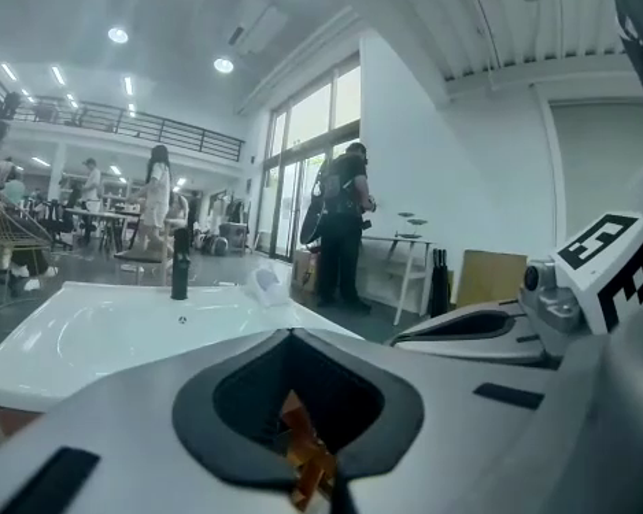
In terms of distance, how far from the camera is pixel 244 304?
0.520m

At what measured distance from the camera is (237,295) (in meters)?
0.562

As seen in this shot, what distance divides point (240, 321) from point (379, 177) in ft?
8.884

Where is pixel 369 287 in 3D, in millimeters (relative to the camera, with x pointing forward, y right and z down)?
(2655, 609, 384)

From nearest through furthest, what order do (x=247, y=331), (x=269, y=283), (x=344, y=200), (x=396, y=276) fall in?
(x=247, y=331) < (x=269, y=283) < (x=344, y=200) < (x=396, y=276)

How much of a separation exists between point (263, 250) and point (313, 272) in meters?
3.102

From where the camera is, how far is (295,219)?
440.1 centimetres

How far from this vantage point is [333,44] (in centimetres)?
294.8

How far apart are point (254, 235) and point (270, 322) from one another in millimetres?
5250

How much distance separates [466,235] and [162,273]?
269.5 centimetres

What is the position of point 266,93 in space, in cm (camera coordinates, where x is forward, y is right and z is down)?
(457.3, -138.6, -453.3)

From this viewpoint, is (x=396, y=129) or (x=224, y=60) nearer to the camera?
(x=396, y=129)

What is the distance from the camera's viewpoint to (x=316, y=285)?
2.459 meters

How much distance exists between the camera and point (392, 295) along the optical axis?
2.415 metres

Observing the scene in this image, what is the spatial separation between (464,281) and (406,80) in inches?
104.37

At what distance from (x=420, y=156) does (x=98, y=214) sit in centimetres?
321.9

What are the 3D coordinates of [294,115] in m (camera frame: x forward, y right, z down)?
(4.545, -0.602, -3.606)

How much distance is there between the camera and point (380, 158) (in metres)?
2.630

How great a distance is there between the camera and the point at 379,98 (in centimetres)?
255.3

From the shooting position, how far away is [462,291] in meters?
1.989

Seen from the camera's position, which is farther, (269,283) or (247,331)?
(269,283)

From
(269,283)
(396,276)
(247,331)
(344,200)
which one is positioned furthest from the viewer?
(396,276)

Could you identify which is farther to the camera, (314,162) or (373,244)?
(314,162)
